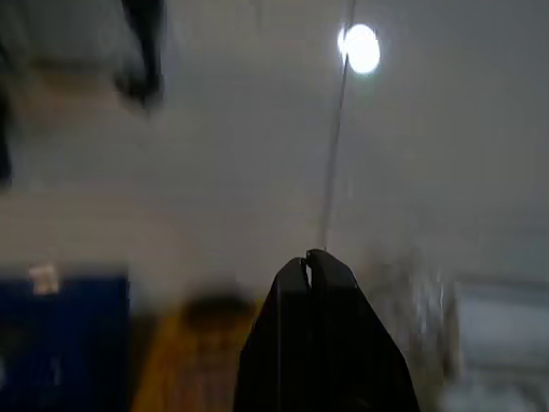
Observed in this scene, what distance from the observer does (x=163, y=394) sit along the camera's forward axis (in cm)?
52.0

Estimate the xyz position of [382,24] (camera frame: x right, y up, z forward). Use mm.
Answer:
(146, 245, 576)

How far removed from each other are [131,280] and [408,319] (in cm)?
42.4

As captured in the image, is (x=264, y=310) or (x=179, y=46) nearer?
(x=264, y=310)

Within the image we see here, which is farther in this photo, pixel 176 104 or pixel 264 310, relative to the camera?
pixel 176 104

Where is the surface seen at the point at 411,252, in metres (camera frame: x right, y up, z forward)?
(0.214, -0.072, 0.680)

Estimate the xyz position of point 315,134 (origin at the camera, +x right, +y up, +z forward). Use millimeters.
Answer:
(59, 103, 619)

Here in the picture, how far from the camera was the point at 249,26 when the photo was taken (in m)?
0.560

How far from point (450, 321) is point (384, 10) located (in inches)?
19.07

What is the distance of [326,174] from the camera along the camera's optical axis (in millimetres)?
640

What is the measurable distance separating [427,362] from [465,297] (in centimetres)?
12.3

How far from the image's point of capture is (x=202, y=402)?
1.644 ft

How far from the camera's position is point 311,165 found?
2.080 ft

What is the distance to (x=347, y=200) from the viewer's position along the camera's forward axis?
65.4cm

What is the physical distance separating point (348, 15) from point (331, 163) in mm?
203

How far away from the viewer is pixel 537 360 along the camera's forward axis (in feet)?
2.484

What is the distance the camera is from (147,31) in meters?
0.501

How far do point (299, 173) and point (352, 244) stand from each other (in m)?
0.141

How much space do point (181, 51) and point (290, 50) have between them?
144 mm

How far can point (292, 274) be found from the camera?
0.091 m

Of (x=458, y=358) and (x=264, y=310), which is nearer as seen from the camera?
(x=264, y=310)
